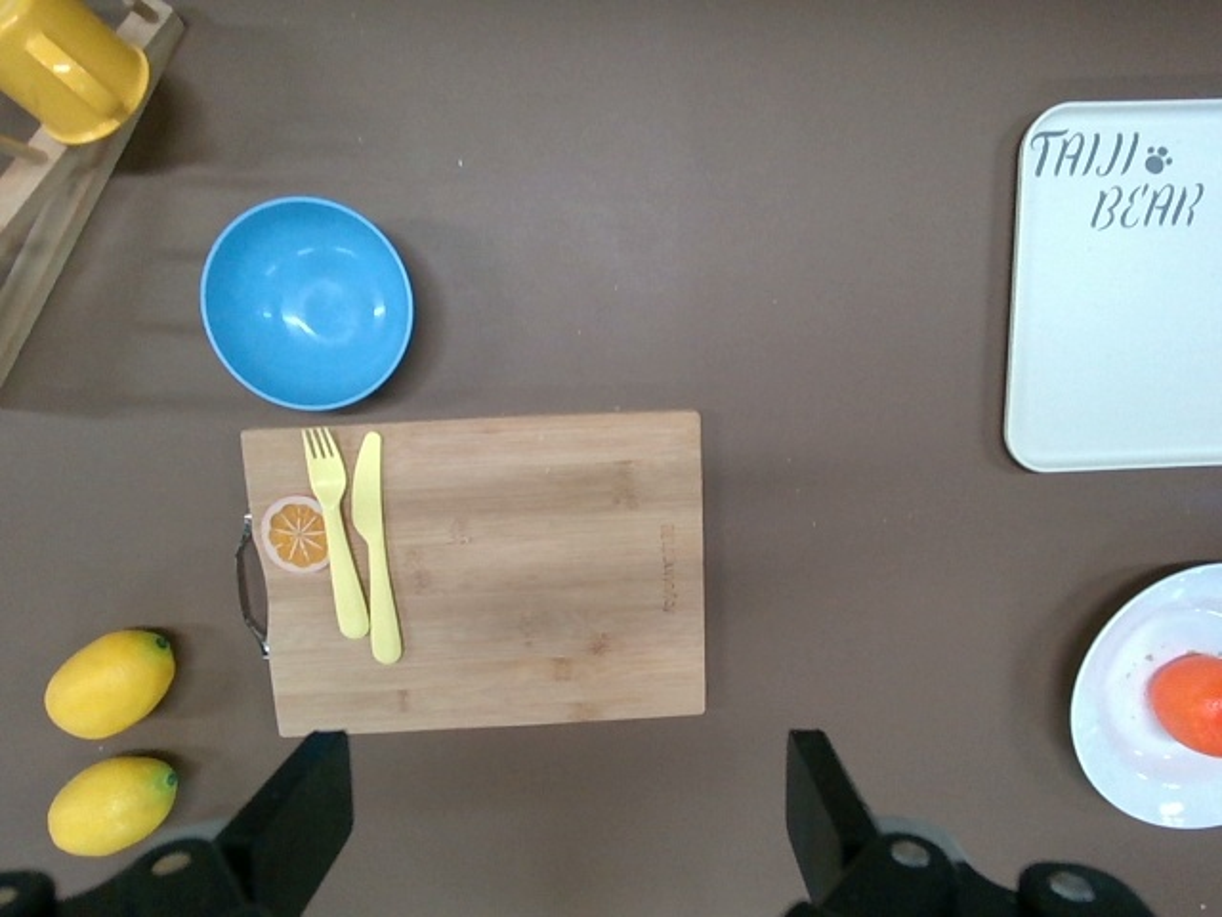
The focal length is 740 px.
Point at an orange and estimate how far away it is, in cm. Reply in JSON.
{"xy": [1186, 688], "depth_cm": 57.1}
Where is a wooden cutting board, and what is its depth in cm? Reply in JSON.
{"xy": [545, 535], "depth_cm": 54.6}
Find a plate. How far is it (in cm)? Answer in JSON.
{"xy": [1159, 782], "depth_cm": 60.5}
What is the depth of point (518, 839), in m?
0.599
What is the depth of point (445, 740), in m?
0.583
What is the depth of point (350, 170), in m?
0.512
